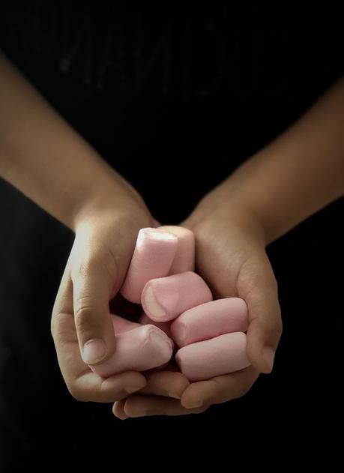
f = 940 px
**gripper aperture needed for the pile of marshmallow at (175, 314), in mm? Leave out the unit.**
85

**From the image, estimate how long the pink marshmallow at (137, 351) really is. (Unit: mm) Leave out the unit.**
41

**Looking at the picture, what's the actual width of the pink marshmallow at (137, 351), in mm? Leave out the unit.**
24

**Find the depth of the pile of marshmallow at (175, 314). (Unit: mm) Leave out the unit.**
506

